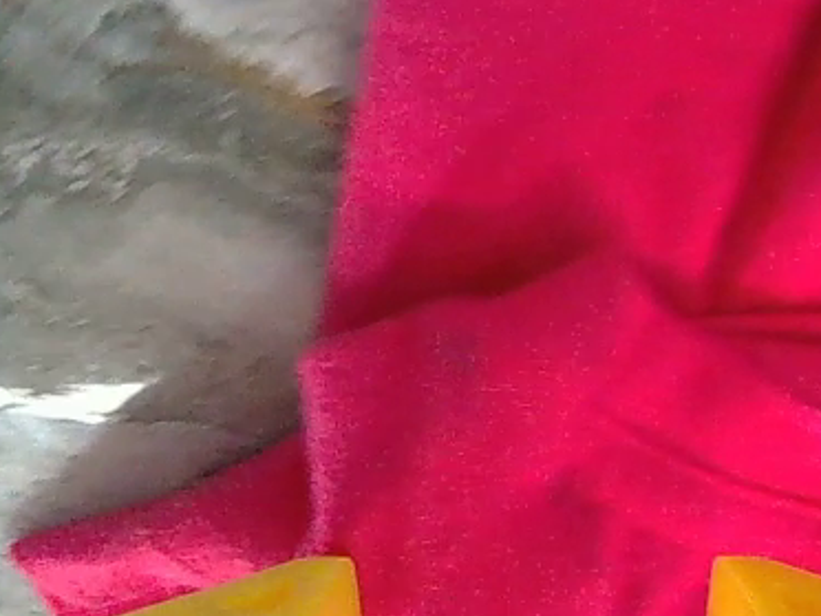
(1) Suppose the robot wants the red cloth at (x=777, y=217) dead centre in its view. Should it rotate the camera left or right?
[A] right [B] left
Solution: A
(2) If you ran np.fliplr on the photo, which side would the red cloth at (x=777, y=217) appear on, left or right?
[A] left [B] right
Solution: A
